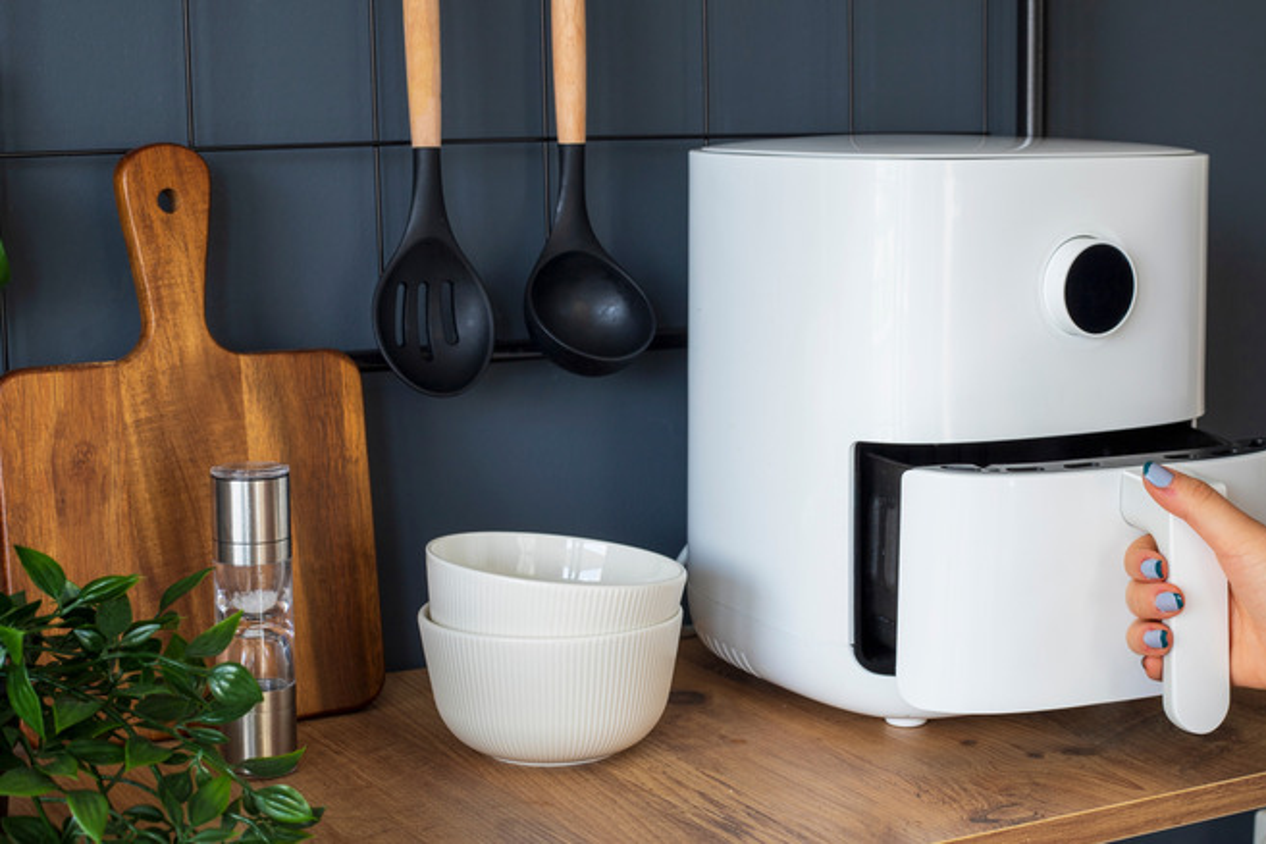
viewer distance to the glass pepper grinder @ x=257, y=598	45 in
the round control dial @ x=1089, y=288 depth from viewpoint	45 in
the spot at pixel x=1083, y=580 z-depth	44 in
line length the white air fryer @ x=954, y=419 to the glass pepper grinder @ x=257, y=598	14 in
depth reading for the air fryer gray top lid @ x=937, y=147	46 in
